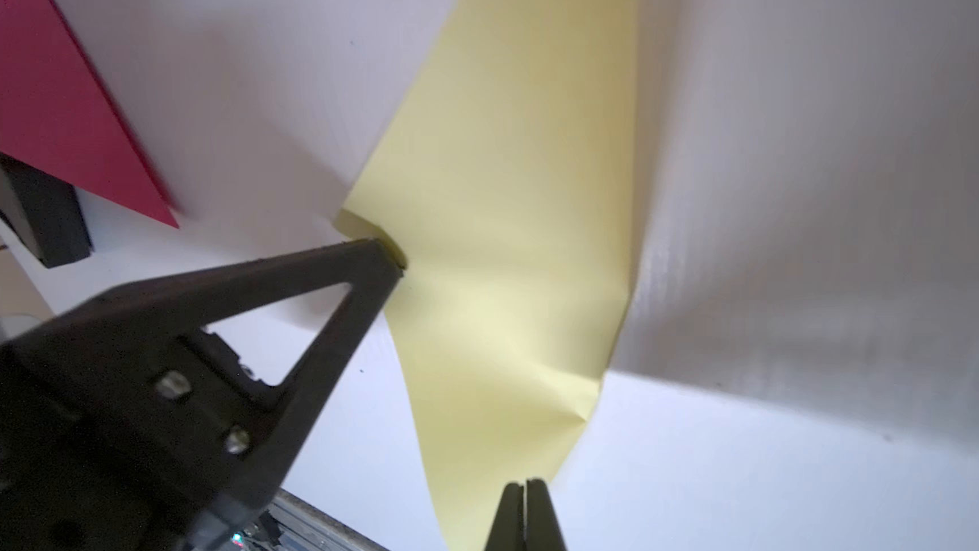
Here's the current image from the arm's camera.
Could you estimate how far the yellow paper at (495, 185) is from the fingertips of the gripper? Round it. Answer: 0.08 metres
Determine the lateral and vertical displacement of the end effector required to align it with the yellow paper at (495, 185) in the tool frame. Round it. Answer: 0.01 metres left, 0.07 metres up
